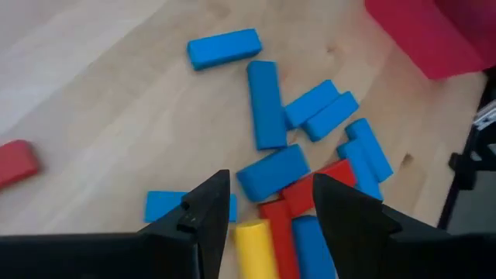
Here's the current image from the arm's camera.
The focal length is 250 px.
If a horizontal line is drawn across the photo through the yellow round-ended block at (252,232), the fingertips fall above it.
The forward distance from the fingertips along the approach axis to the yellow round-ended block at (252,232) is 7.4 cm.
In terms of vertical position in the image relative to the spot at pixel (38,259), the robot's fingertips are further up.
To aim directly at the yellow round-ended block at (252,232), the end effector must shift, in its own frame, down.
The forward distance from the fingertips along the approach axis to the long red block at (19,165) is 5.9 cm.
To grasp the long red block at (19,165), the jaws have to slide left.
